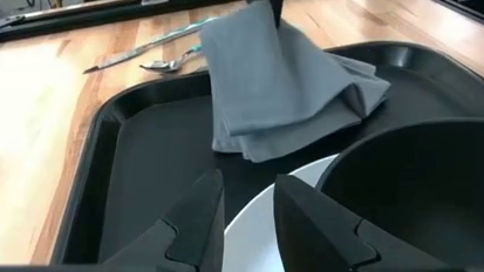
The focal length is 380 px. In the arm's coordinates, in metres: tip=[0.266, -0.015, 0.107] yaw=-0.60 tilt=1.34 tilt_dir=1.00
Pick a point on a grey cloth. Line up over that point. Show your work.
Grey cloth: pixel (293, 93)
Spot straight below the gripper: below the picture
Offset right in the picture: about 0.043 m
Offset up in the picture: about 0.192 m
Picture right, in the arm's axes = (cos(yaw), sin(yaw)) = (cos(-0.60), sin(-0.60)) = (0.825, -0.565)
Picture up, in the arm's axes = (-sin(yaw), cos(yaw)) = (0.565, 0.825)
Move = offset right * picture right + offset up * picture up = 0.043 * (0.825, -0.565) + 0.192 * (0.565, 0.825) = (0.144, 0.134) m
Target = tip + move = (0.266, -0.015) + (0.144, 0.134) = (0.410, 0.119) m
Distance to move = sqrt(0.144^2 + 0.134^2) = 0.197 m
Lined up before the move (within 0.02 m)? 0.197 >= 0.02, so no
